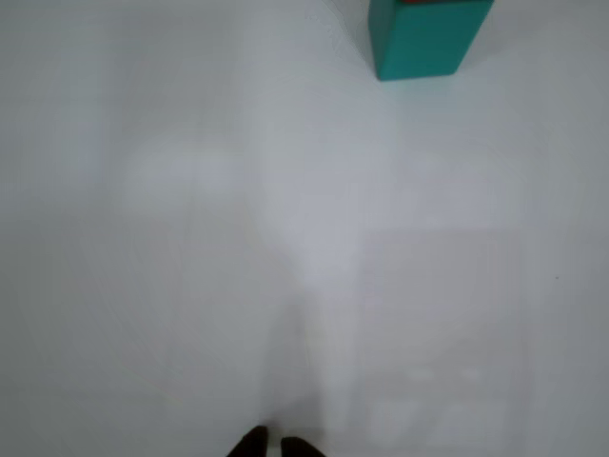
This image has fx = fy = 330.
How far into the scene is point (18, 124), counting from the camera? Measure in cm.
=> Approximately 14.3 cm.
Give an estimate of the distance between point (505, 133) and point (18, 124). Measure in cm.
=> The distance is about 19.9 cm.
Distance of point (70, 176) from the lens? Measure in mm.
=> Estimated at 137 mm.
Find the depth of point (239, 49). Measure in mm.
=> 139 mm, roughly.
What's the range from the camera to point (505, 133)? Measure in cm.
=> The depth is 12.4 cm.
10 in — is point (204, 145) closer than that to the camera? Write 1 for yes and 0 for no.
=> 1
